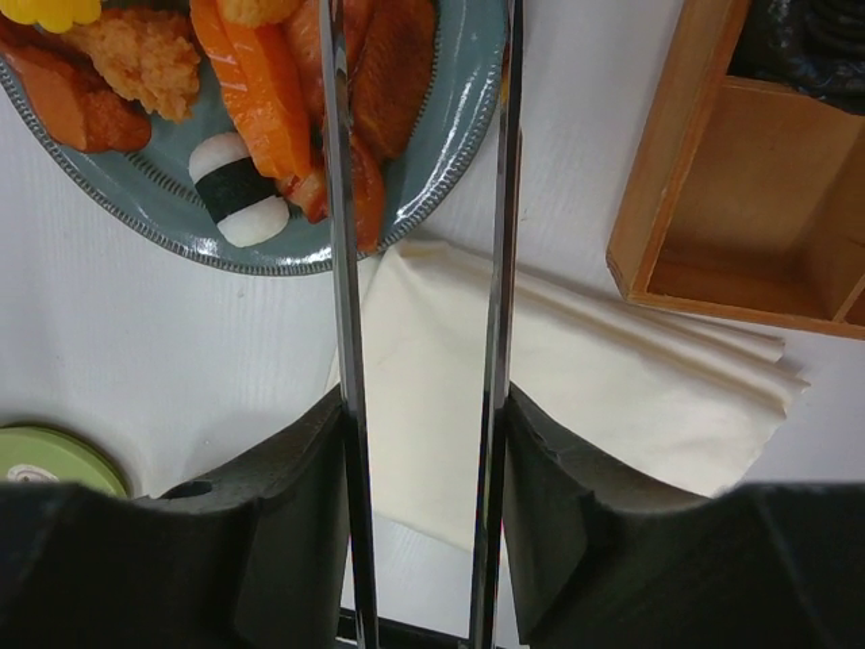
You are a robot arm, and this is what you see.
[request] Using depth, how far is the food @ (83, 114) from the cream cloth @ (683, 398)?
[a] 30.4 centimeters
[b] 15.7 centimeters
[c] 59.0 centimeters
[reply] [a] 30.4 centimeters
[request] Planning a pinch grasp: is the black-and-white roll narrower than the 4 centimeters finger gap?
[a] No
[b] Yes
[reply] [b] Yes
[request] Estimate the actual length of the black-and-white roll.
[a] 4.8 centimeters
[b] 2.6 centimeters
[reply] [a] 4.8 centimeters
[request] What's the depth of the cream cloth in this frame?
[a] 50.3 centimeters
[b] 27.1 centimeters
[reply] [b] 27.1 centimeters
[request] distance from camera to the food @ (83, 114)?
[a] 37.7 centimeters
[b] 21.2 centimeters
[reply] [b] 21.2 centimeters
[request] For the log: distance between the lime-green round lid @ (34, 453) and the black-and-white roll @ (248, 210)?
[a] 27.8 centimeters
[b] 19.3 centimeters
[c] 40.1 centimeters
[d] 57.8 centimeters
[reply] [a] 27.8 centimeters
